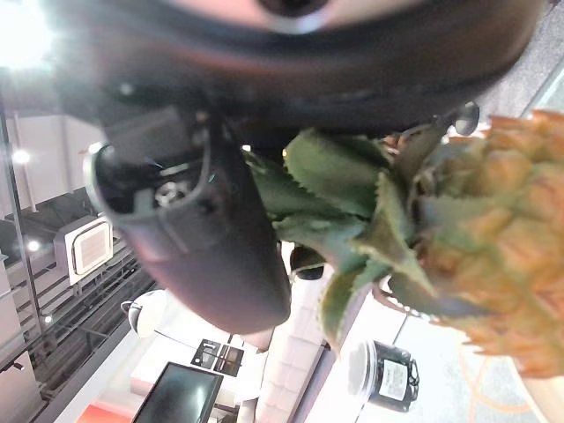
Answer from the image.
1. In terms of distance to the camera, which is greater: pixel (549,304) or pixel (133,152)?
Pixel (549,304)
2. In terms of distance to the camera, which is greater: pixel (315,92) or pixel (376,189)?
Pixel (376,189)
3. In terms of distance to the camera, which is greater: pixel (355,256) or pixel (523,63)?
Pixel (523,63)
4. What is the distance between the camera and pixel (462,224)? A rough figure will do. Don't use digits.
Seventy-four millimetres
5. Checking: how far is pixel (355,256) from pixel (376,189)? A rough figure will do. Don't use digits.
Twenty-one millimetres
